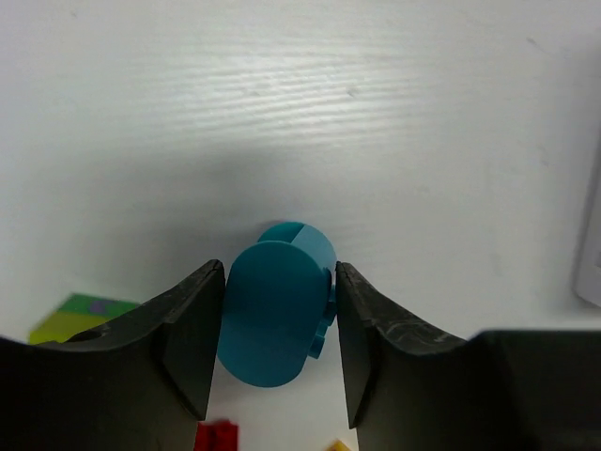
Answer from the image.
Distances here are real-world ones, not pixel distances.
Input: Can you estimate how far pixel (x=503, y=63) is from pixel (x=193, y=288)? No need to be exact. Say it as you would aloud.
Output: eighteen centimetres
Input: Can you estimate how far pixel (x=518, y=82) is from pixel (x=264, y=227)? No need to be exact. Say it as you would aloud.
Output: fourteen centimetres
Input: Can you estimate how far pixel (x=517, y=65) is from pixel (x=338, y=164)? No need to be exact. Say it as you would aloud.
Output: ten centimetres
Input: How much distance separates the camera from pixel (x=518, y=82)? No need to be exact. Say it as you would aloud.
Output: eighteen centimetres
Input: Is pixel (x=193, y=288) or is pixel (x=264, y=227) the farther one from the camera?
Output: pixel (x=264, y=227)
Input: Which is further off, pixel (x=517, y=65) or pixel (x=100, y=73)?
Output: pixel (x=517, y=65)
